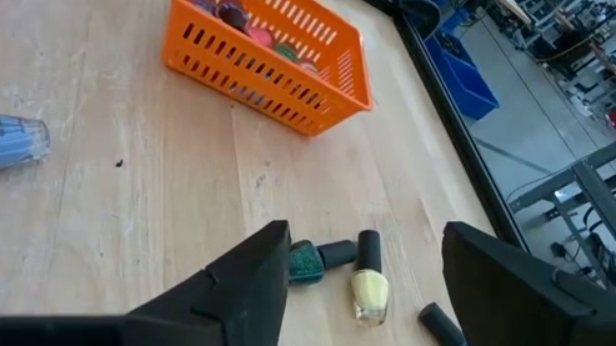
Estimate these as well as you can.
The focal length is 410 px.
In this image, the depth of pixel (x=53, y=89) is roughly 0.22 m.
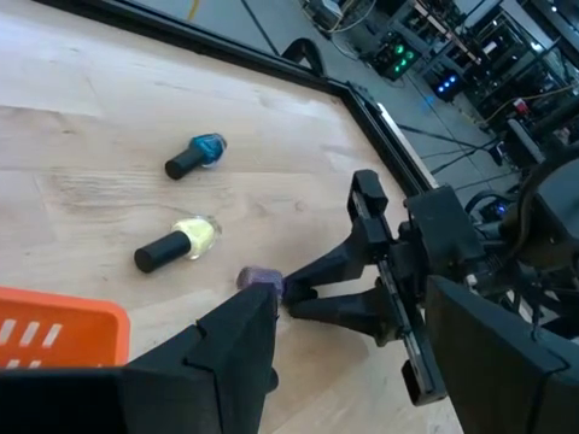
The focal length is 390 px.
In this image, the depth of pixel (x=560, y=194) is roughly 0.22 m.
